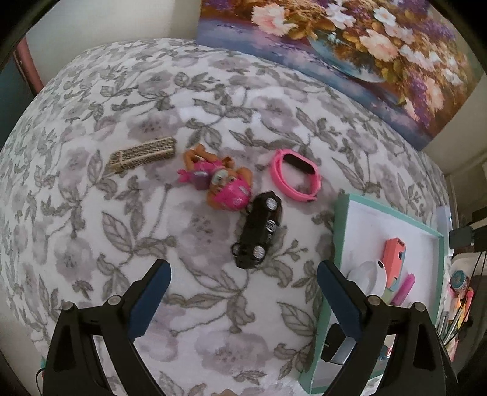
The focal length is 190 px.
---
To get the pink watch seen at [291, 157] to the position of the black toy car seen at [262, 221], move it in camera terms 3.9 centimeters left, 7.0 centimeters down and 4.4 centimeters back.
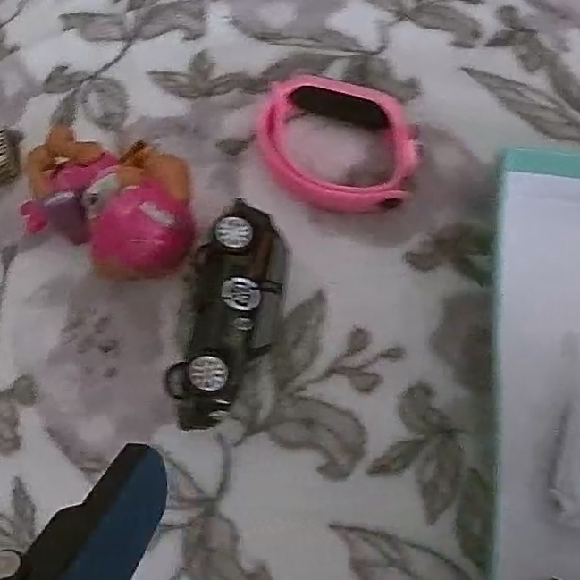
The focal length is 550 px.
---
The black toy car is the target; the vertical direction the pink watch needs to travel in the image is down.
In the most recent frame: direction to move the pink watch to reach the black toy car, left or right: left
